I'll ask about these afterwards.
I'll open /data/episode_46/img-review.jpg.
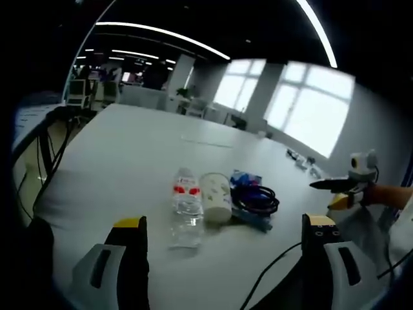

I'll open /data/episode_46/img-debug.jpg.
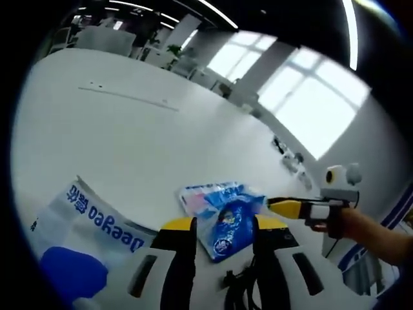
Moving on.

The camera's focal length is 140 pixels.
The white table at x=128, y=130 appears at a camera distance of 18.4 cm.
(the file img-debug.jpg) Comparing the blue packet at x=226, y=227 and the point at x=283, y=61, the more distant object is the point at x=283, y=61.
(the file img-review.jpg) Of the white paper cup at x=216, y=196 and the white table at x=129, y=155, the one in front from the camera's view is the white paper cup.
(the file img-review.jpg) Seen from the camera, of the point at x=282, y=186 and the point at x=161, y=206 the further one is the point at x=282, y=186.
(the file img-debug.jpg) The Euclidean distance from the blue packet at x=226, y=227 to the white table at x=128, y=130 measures 20.7 cm.
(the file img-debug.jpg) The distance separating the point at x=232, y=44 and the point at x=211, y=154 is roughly 409.7 cm.
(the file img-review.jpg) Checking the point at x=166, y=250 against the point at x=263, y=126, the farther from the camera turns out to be the point at x=263, y=126.
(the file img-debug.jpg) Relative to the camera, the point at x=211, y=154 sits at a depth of 29.0 cm.
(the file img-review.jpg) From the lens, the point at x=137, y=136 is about 43.2 cm away.
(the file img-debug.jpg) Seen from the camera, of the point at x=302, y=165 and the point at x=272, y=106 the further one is the point at x=272, y=106.
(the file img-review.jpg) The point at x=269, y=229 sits 24.9 cm from the camera.
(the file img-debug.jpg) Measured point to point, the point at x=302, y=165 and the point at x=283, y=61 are 218.1 cm apart.
